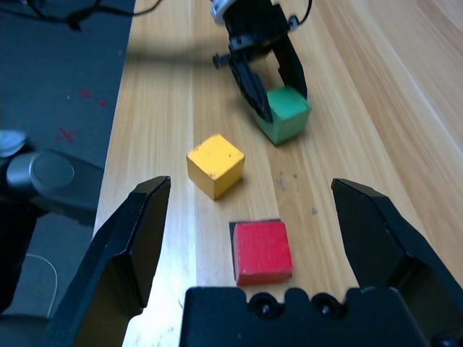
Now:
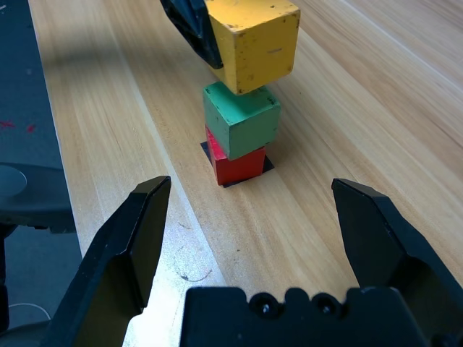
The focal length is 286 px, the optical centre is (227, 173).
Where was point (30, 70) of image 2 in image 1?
[121, 52]
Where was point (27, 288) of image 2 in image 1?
[48, 246]
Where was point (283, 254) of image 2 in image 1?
out of view
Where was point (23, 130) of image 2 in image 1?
[96, 103]
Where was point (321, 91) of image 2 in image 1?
hidden
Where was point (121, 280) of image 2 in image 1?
on the gripper
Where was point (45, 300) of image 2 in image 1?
[58, 262]
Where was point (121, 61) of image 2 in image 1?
[188, 103]
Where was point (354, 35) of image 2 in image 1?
[425, 148]
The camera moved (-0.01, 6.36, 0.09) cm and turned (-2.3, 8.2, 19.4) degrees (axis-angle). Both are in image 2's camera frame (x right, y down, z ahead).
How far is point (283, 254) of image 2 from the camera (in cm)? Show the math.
Match in image 1: out of view, so can't triangulate
Depth ≈ 21.0 cm
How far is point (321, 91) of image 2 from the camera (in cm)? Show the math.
Match in image 1: hidden, so can't triangulate
Depth ≈ 30.0 cm
